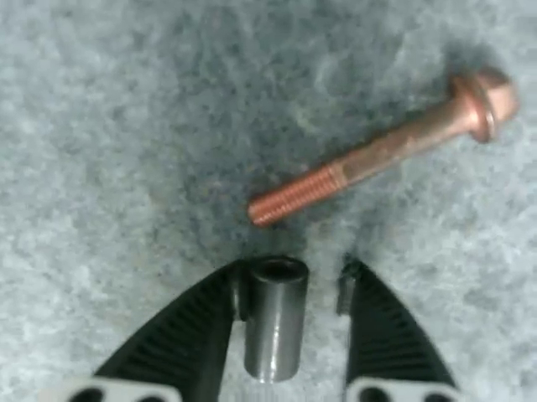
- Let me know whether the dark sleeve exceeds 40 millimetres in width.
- nope
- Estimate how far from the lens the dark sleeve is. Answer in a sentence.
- That's 105 millimetres.
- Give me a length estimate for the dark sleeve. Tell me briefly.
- 37 millimetres end to end.
